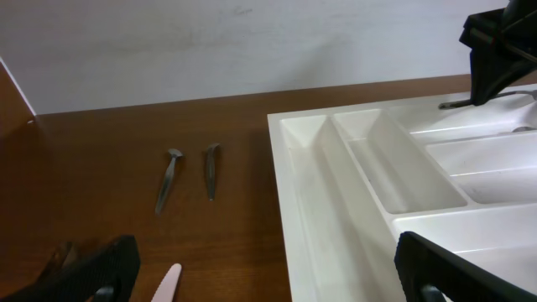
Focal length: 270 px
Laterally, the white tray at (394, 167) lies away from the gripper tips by 16.8 centimetres to the right.
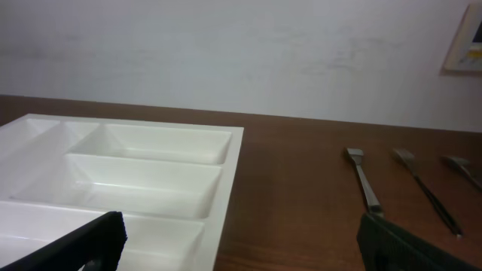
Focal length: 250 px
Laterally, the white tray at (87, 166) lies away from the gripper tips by 23.6 centimetres to the left.
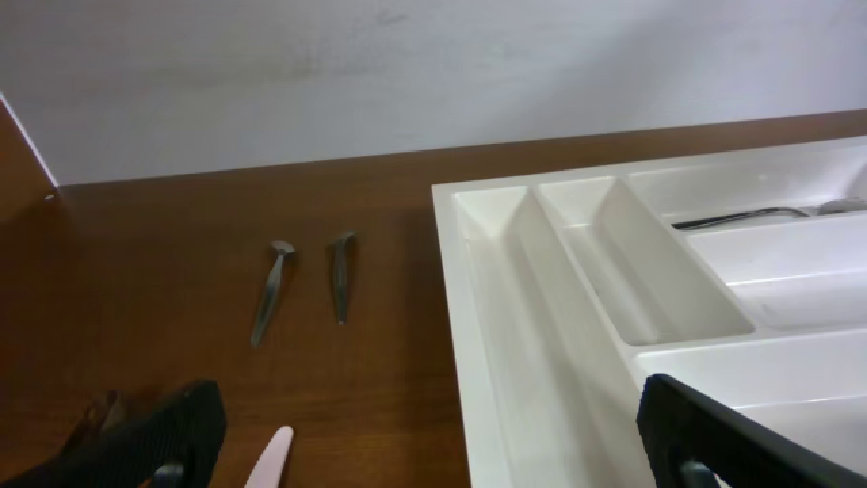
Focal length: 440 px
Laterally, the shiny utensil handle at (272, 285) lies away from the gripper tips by 14.4 centimetres to the left.
